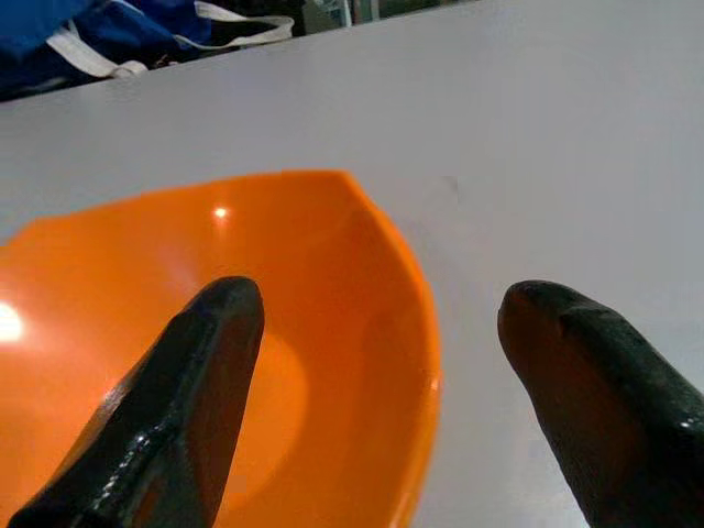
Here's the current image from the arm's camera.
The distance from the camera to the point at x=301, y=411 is 158 mm.
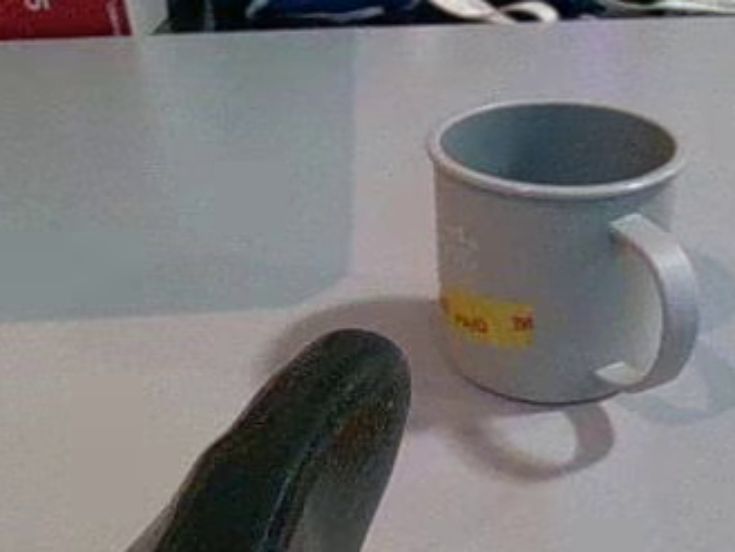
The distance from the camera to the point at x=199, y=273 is 401 mm.
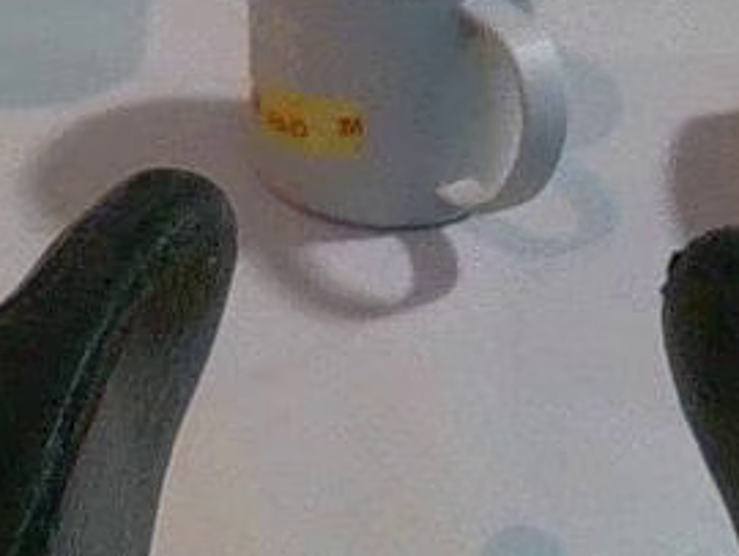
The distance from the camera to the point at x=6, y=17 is 405 mm.
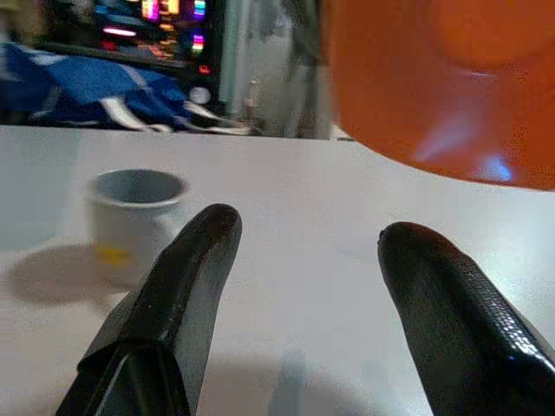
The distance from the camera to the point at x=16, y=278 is 279 mm.
